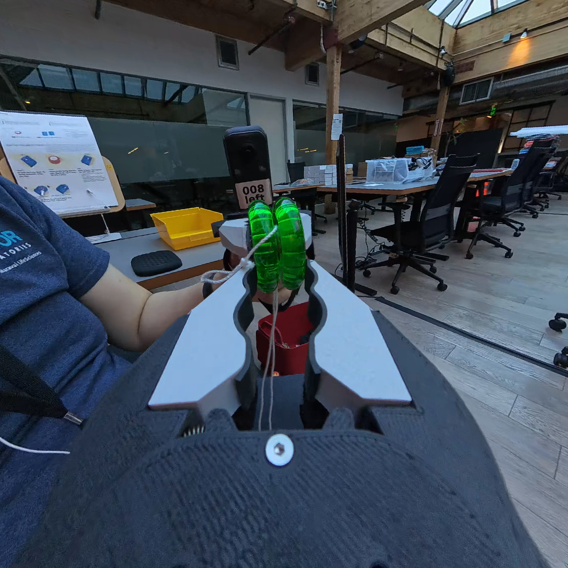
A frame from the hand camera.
* **distance camera to the yellow bin at (187,226):** 1.11 meters.
* **pixel (353,276) range from camera:** 2.05 meters.
* **nearest to cam (the desk at (128,246)|the black pole at (341,214)):** The black pole.
